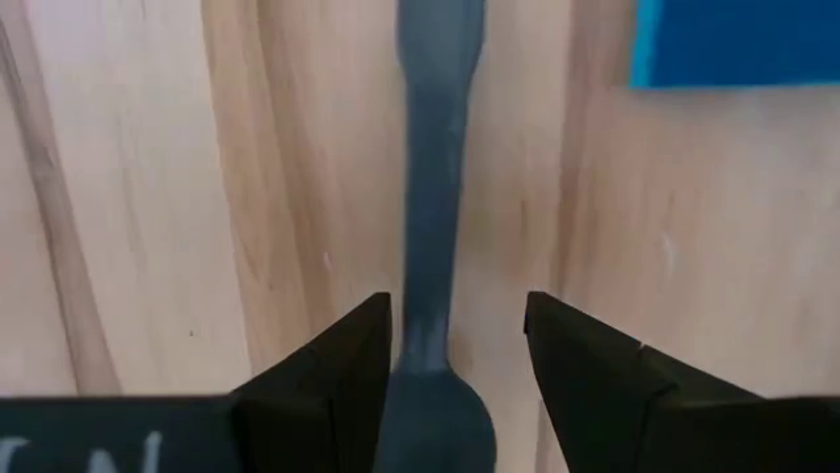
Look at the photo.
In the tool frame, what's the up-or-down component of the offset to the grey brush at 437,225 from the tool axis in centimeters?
1.9 up
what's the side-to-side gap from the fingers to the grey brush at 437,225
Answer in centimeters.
0.6 to the left
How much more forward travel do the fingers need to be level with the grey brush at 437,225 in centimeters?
1.7
